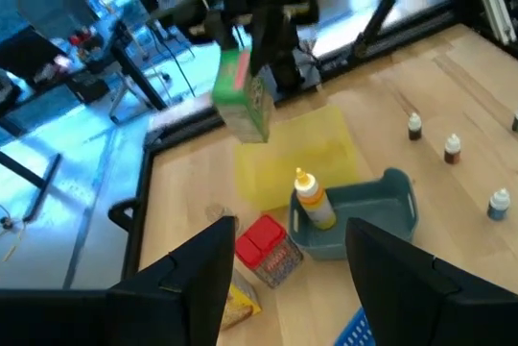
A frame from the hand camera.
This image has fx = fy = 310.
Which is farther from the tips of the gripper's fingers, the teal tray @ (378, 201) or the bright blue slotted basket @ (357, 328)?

the teal tray

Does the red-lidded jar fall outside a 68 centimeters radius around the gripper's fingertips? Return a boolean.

false

